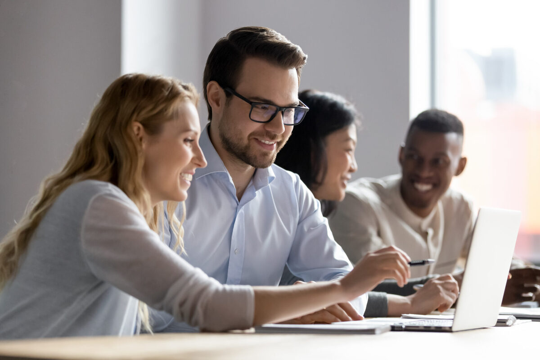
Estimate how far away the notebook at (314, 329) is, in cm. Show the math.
Edge pixels: (254, 328), (390, 328)
Real size ≈ 23.1 cm
Size in the image = 390 - 254 = 136 px
Focal length ≈ 1440 px
Distance = focal length * real size / size in the image = 1440 * 23.1 / 136 = 244.6 cm
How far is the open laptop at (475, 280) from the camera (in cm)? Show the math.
Edge pixels: (519, 211), (427, 331)
Real size ≈ 26.8 cm
Size in the image = sqrt((519 - 427)^2 + (331 - 211)^2) = 151 px
Distance = focal length * real size / size in the image = 1440 * 26.8 / 151 = 255.6 cm
